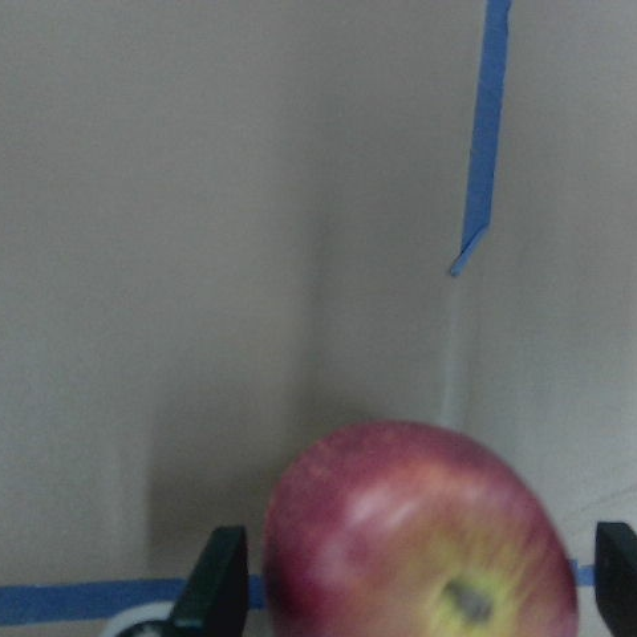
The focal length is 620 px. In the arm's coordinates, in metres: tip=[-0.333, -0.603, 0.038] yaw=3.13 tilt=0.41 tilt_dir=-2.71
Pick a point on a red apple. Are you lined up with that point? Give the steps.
Red apple: pixel (402, 531)
Spot straight below the gripper: (417, 541)
Error right in the image ≈ -0.006 m
Error up in the image ≈ 0.005 m
Image right, in the arm's axes = (cos(yaw), sin(yaw)) = (cos(3.13), sin(3.13)) = (-1.000, 0.012)
Image up, in the arm's axes = (-sin(yaw), cos(yaw)) = (-0.012, -1.000)
Move = error right × image right + error up × image up = -0.006 × (-1.000, 0.012) + 0.005 × (-0.012, -1.000) = (0.006, -0.005) m
Goal = tip + move = (-0.333, -0.603) + (0.006, -0.005) = (-0.327, -0.608) m
Distance to move = √(0.006² + (-0.005)²) = 0.008 m
Lined up (within 0.02 m)? 0.008 < 0.02, so yes
